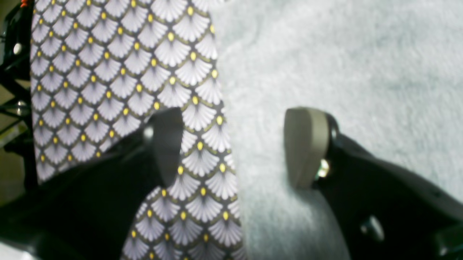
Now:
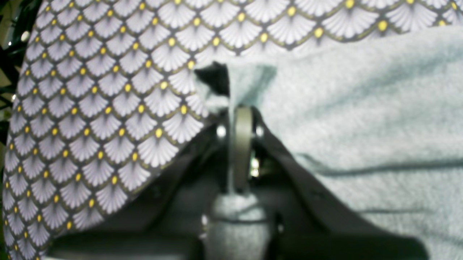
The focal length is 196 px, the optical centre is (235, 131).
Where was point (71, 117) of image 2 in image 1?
[94, 123]
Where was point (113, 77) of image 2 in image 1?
[122, 79]
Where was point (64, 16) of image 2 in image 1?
[59, 26]
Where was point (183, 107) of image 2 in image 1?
[195, 98]
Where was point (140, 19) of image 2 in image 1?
[135, 17]
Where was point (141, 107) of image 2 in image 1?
[156, 104]
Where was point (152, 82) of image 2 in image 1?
[161, 79]
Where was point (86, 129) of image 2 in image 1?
[111, 132]
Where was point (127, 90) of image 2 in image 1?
[139, 90]
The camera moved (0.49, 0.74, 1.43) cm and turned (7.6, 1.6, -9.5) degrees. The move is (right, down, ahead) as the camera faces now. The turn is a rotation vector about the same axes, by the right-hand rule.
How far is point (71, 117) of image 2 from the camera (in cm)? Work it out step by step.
In image 1: (94, 123)
Lens distortion: small
With the camera's turn undone = (94, 123) rotated by (-7.6, -1.6, 9.5) degrees = (87, 125)
Shift in x = 87 − 71 = 16 px
Pixels from centre = 87 − 235 = -148 px
Depth = (focal length × move right − pixels from centre × move ahead) ÷ shift = (196 × 0.49 − (-148) × 1.43) ÷ 16 = (96.04 − (-211.64)) ÷ 16 = 307.68 ÷ 16 = 19.2 cm
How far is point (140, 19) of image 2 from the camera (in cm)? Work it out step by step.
In image 1: (135, 17)
Lens distortion: small
With the camera's turn undone = (135, 17) rotated by (-7.6, -1.6, 9.5) degrees = (152, 34)
Shift in y = 34 − 19 = 15 px
Pixels from centre = 34 − 131 = -97 px
Depth = (focal length × move down − pixels from centre × move ahead) ÷ shift = (196 × 0.74 − (-97) × 1.43) ÷ 15 = (145.04 − (-138.71)) ÷ 15 = 283.75 ÷ 15 = 18.9 cm
